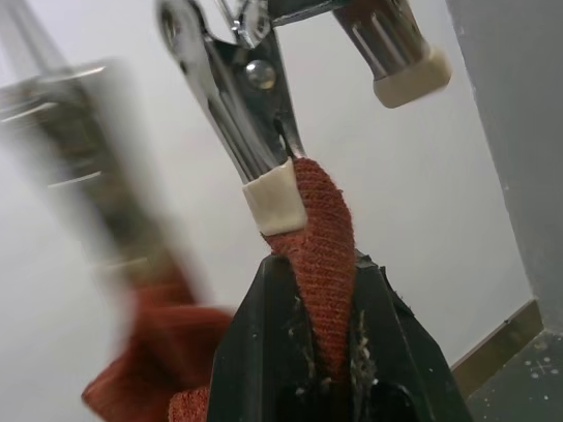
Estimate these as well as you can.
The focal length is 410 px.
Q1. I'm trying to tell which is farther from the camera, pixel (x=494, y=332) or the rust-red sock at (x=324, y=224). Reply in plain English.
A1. Pixel (x=494, y=332) sits farther back.

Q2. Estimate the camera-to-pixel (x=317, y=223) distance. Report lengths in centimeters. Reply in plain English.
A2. Somewhere near 7.5 cm.

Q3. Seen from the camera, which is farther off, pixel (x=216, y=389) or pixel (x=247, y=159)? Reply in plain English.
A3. Pixel (x=247, y=159) is deeper.

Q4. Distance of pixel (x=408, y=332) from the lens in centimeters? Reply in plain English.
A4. Around 6.6 cm.

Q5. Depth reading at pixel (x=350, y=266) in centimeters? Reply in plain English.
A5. Roughly 7.4 cm from the viewpoint.

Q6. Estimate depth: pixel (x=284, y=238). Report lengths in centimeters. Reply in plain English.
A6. The depth is 7.9 cm.

